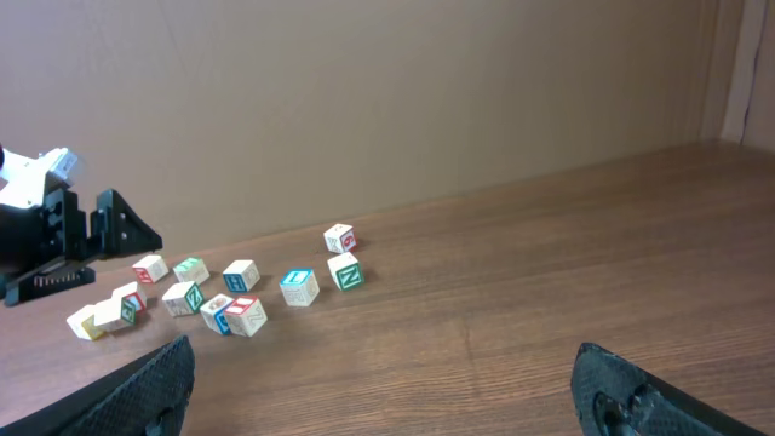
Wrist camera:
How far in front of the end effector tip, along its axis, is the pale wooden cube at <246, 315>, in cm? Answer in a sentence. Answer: Along the tool axis, the pale wooden cube at <246, 315> sits beyond the tool tip by 25.8 centimeters.
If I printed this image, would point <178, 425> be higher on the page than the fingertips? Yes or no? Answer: No.
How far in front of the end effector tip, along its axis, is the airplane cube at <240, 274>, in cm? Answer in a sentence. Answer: Along the tool axis, the airplane cube at <240, 274> sits beyond the tool tip by 34.1 centimeters.
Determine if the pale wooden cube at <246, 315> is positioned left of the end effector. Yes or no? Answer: Yes.
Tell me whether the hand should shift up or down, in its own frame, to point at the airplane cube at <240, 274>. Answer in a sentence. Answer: For pointing at the airplane cube at <240, 274>, the required vertical shift in the tool frame is down.
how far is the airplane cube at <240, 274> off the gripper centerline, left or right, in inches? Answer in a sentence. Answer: Measured sideways from the fingers, the position of the airplane cube at <240, 274> is 7.1 inches left.
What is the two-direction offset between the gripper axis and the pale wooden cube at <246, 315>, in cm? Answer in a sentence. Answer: To line the gripper up with the pale wooden cube at <246, 315> in its own frame, it should move 14.6 centimeters left and 19.3 centimeters down.
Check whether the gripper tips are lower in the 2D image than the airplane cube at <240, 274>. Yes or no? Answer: Yes.
